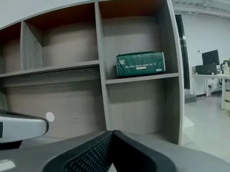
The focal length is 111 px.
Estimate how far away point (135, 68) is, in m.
0.359
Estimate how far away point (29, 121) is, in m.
0.105
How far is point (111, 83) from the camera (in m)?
0.343
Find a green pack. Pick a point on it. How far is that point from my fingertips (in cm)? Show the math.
Where the fingertips would meet: at (108, 129), depth ≈ 10.7 cm
Green pack: at (140, 64), depth ≈ 35.8 cm
Forward = object depth − fingertip depth = 35.8 − 10.7 = 25.1 cm
Right of the fingertips ≈ 9.2 cm
Down from the fingertips ≈ -9.6 cm
Distance = √(forward² + right² + down²) = √(25.1² + 9.2² + (-9.6)²) = 28.4 cm
